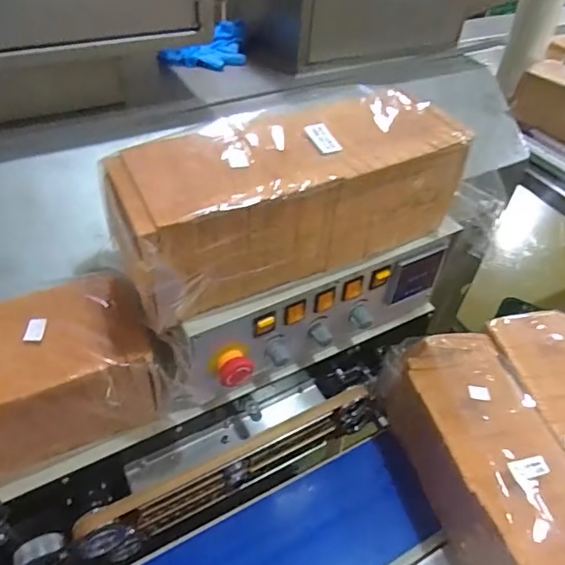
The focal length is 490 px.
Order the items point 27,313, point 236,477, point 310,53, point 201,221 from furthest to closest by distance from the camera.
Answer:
point 310,53
point 236,477
point 27,313
point 201,221

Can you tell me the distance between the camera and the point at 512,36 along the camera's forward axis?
48.43 inches

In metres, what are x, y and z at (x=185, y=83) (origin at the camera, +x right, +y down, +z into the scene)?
(-0.142, -0.291, 0.720)

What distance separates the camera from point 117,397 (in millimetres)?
475

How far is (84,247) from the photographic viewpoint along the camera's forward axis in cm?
58.0

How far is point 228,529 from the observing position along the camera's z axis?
0.599 metres

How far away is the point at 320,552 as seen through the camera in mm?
589

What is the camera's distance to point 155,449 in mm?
562

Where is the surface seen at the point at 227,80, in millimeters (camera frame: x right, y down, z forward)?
(-83, -303, 741)

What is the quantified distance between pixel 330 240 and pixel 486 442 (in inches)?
11.09

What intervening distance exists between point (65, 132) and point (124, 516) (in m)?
0.469

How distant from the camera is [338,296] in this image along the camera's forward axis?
0.549m

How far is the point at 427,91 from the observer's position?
2.766 ft

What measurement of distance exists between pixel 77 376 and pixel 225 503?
278 mm

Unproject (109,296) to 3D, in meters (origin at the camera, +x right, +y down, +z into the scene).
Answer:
(-0.176, 0.014, 0.503)

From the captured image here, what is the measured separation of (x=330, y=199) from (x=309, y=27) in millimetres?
407

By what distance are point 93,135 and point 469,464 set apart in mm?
588

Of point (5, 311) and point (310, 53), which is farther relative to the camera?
point (310, 53)

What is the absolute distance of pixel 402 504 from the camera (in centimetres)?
61.9

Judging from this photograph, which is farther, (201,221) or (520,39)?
(520,39)

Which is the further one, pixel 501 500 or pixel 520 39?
pixel 520 39

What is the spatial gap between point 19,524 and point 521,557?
488 millimetres

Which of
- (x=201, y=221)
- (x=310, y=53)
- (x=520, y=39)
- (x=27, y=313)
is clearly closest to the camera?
(x=201, y=221)
